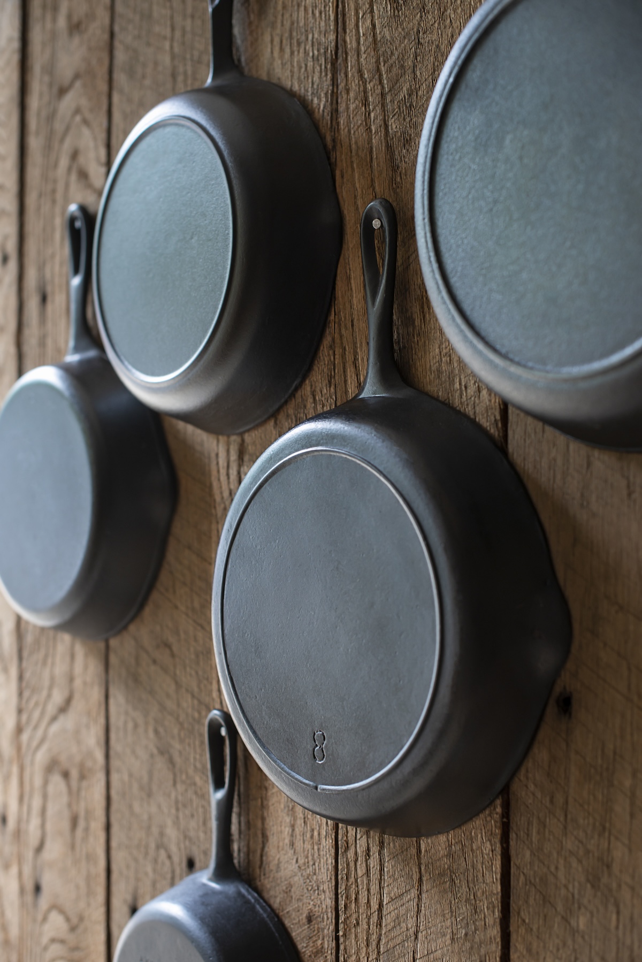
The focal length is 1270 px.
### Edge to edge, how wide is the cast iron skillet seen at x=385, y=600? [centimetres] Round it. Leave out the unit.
22

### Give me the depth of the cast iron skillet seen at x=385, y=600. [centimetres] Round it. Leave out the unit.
79

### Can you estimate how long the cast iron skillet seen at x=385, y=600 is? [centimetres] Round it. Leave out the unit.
40

